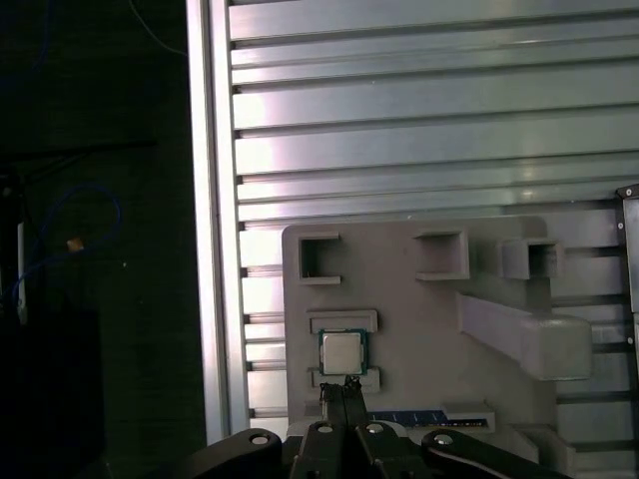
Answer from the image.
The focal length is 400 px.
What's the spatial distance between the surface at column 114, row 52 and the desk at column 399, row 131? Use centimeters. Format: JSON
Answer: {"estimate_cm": 127.2}
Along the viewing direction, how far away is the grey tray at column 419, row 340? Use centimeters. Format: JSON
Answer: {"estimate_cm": 32.5}
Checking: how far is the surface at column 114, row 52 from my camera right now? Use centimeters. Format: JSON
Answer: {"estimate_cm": 124.7}
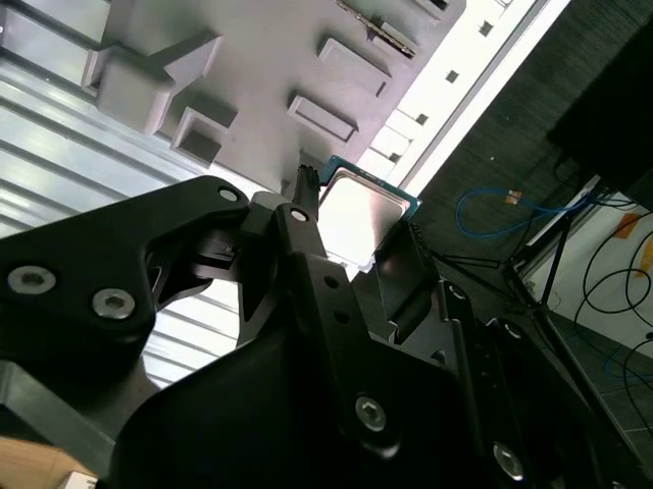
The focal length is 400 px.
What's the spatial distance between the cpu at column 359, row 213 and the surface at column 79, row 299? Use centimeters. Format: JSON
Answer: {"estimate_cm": 10.2}
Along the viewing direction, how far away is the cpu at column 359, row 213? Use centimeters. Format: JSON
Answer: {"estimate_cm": 14.8}
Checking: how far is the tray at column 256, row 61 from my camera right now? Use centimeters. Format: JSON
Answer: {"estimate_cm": 30.9}
